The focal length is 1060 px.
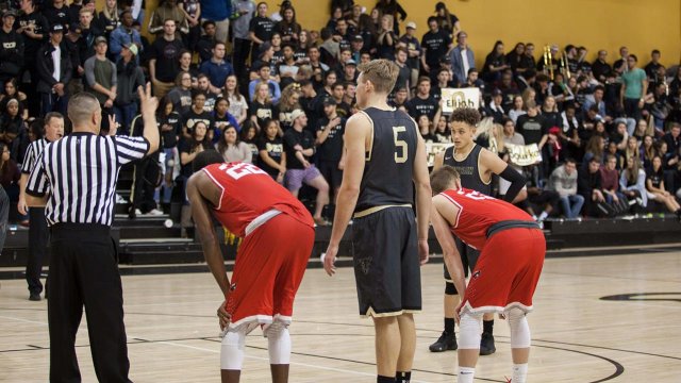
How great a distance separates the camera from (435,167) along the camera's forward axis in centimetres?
840

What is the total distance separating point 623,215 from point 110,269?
18.1 m

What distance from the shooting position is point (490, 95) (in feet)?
75.6

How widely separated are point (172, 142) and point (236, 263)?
11245 mm

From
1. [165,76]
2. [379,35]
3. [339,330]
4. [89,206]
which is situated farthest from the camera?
[379,35]

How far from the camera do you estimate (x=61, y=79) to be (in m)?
17.3

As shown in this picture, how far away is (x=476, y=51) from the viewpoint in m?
27.7

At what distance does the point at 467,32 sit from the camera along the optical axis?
27562mm

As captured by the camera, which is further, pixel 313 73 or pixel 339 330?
pixel 313 73

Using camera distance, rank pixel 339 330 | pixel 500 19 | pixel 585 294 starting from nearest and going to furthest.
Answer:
pixel 339 330 → pixel 585 294 → pixel 500 19

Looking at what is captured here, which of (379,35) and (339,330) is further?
(379,35)

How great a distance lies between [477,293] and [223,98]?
11.3 m

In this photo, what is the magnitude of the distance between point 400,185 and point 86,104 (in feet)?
6.25

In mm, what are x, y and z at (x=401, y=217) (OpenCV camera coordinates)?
(365, 156, 6324)

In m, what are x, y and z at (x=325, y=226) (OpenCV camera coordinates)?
(-0.26, 0.58, 17.81)

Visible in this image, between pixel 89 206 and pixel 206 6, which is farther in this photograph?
pixel 206 6

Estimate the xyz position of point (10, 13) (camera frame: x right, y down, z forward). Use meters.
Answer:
(-5.37, -2.90, 17.23)

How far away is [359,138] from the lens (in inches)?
245

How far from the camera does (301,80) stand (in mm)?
19078

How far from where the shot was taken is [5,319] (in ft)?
34.4

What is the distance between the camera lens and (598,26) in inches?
1192

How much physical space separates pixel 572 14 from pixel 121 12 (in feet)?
49.7

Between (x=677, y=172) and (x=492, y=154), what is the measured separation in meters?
17.5
